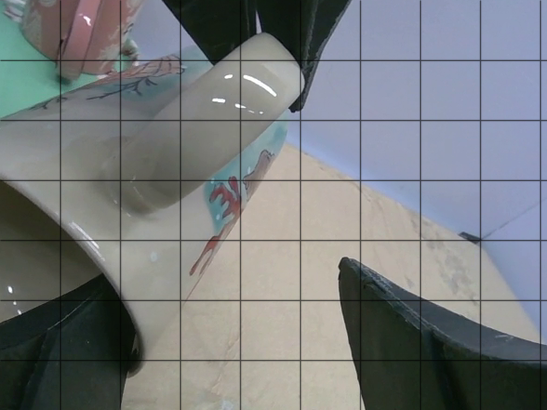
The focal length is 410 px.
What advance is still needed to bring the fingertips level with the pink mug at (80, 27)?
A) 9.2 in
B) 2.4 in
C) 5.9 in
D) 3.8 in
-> A
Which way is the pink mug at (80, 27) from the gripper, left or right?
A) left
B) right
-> A
